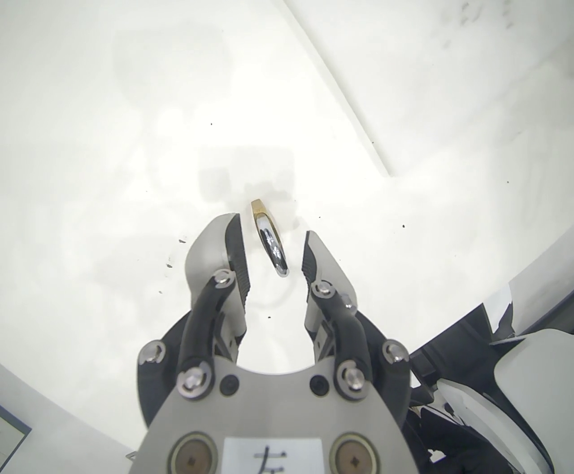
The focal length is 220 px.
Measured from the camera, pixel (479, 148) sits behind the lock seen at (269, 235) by 2.4 inches.
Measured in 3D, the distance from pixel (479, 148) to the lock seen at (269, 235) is 8.1 inches.
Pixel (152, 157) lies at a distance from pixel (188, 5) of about 3.8 inches.
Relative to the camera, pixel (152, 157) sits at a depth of 5.8 inches.
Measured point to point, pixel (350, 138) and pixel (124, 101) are 6.2 inches apart.
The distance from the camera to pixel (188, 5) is 4.8 inches.
